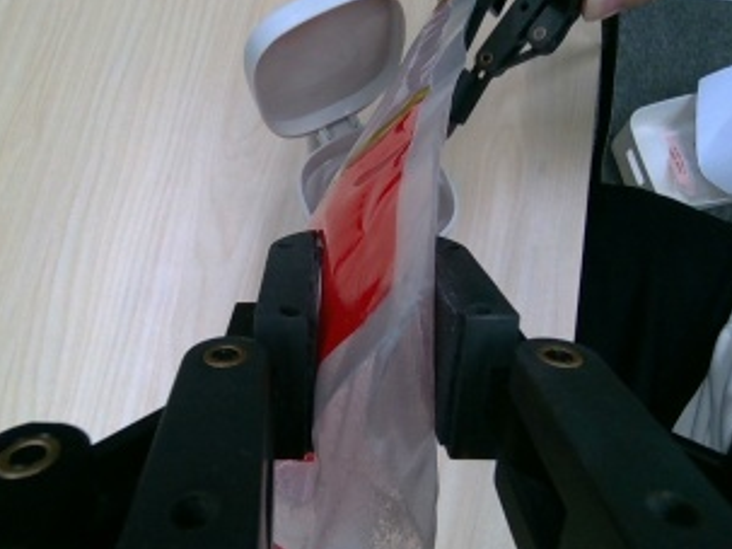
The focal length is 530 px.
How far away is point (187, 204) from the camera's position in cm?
37.6

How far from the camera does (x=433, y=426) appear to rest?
0.094m

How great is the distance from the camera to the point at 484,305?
8.8 cm

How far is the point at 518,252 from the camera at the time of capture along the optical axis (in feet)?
1.211

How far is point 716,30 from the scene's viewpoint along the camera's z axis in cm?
112.1

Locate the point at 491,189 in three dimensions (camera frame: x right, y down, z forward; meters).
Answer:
(0.088, -0.060, 0.380)

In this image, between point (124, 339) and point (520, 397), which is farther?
point (124, 339)

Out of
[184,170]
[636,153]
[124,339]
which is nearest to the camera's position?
[124,339]

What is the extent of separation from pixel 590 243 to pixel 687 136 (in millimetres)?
698

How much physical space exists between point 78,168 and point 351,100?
23.5 cm

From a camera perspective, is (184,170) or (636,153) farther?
(636,153)

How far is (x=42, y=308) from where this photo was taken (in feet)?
1.168

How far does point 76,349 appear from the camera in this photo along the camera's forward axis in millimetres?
350

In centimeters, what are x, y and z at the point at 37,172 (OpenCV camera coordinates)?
(-24.9, -7.7, 38.0)

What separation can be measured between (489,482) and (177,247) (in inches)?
10.31

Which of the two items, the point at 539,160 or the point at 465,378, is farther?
the point at 539,160

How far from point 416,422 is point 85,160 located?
1.253ft

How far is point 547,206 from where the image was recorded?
378 millimetres

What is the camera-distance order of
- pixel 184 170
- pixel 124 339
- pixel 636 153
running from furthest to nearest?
pixel 636 153 > pixel 184 170 > pixel 124 339

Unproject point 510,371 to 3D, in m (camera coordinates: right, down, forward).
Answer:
(0.022, 0.015, 0.081)

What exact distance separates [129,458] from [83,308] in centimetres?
33.4

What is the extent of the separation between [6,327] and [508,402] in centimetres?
38.5

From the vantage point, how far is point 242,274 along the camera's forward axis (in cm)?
36.4
